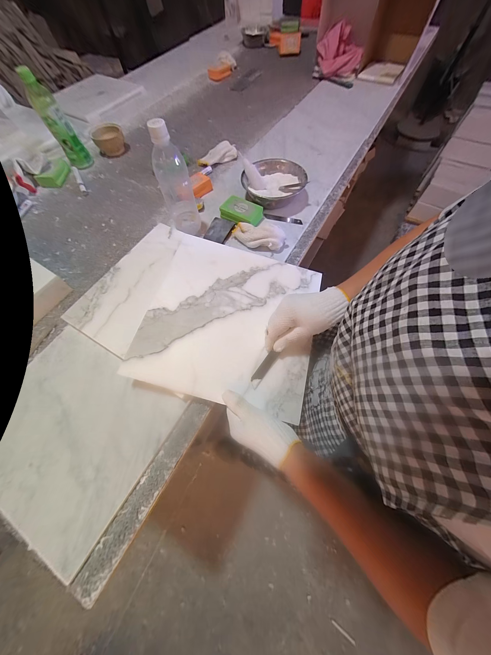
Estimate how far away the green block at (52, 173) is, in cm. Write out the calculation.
Opposite edges: (40, 187), (67, 161)
True size ≈ 11.4 cm
Apparent size = √((67 - 40)² + (187 - 161)²) = 37 px
Focal length ≈ 210 px
Depth = focal length · true size / apparent size = 210 · 11.4 / 37 = 64.7 cm
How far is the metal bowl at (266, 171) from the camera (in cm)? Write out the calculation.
Opposite edges: (240, 181), (307, 181)
True size ≈ 17.9 cm
Apparent size = 307 - 240 = 67 px
Depth = focal length · true size / apparent size = 210 · 17.9 / 67 = 56.1 cm
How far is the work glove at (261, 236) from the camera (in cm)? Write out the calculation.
Opposite edges: (232, 232), (285, 238)
True size ≈ 12.3 cm
Apparent size = √((285 - 232)² + (238 - 232)²) = 53 px
Depth = focal length · true size / apparent size = 210 · 12.3 / 53 = 48.7 cm
